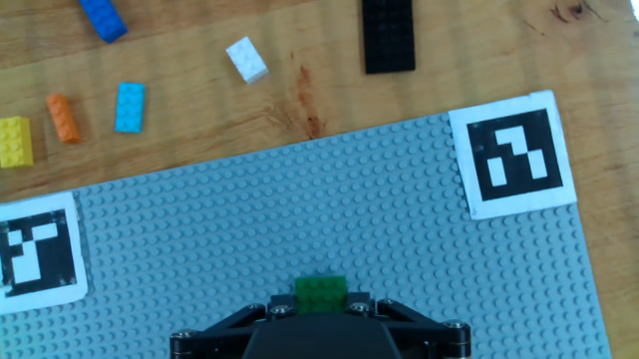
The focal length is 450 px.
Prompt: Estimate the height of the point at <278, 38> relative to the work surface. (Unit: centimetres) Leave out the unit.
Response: 0.0

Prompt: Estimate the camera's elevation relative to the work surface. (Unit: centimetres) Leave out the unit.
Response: 28.6

